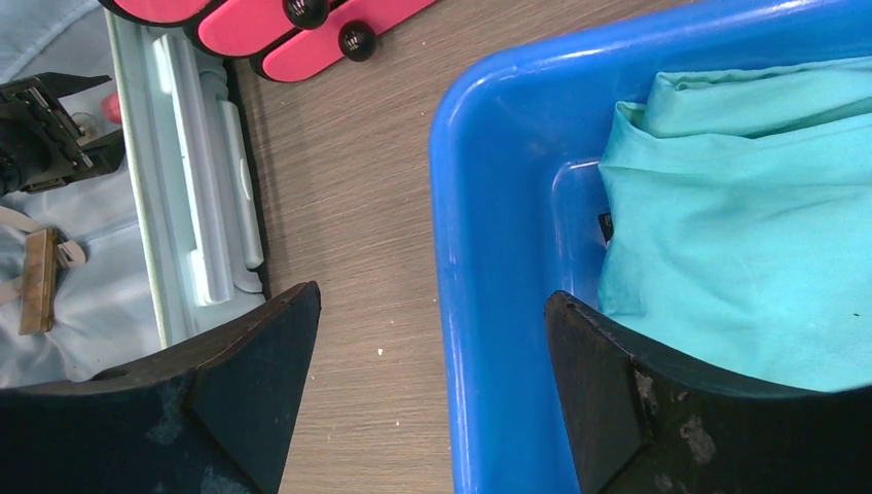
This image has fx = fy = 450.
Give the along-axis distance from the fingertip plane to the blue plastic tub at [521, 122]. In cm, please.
12.6 cm.
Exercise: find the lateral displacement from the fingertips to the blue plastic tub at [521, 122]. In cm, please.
Right by 4.8 cm.
